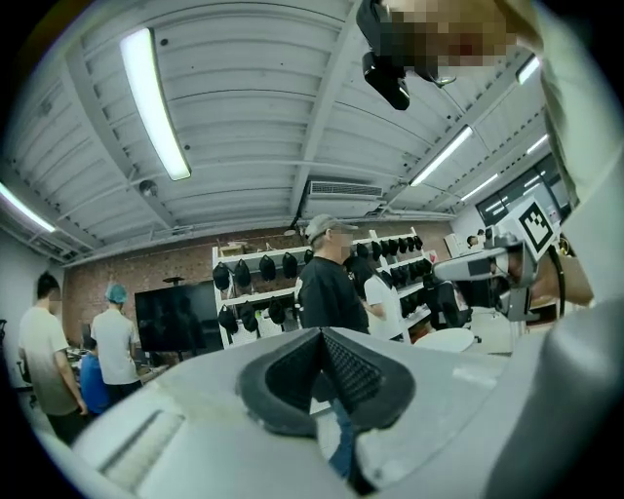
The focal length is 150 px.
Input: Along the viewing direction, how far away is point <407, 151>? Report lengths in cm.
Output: It's 172.1 centimetres away.
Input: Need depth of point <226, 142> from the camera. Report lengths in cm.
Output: Somewhere near 112.7 centimetres.
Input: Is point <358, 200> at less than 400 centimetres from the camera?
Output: yes
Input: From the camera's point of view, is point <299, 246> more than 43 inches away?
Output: yes
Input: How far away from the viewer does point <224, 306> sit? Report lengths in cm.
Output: 118.2 centimetres, roughly.
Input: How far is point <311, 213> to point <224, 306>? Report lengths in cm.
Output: Approximately 176.2 centimetres.
